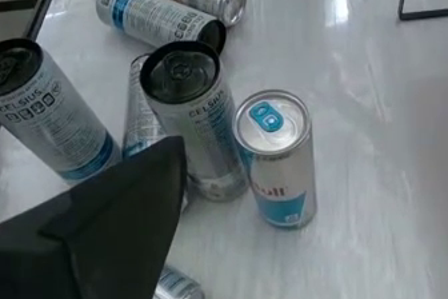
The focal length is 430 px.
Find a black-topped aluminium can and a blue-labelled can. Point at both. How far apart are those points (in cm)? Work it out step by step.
Black-topped aluminium can: at (19, 86), depth: about 29.2 cm
Blue-labelled can: at (271, 126), depth: about 28.2 cm
Gap across the image: about 17.4 cm
Depth gap = 29.2 - 28.2 = 1.0 cm
Distance = sqrt(gap across the image^2 + depth gap^2) = sqrt(17.4^2 + 1.0^2) = 17.4 cm
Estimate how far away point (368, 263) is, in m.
0.352
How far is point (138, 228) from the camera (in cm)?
7.8
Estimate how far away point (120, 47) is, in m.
0.525
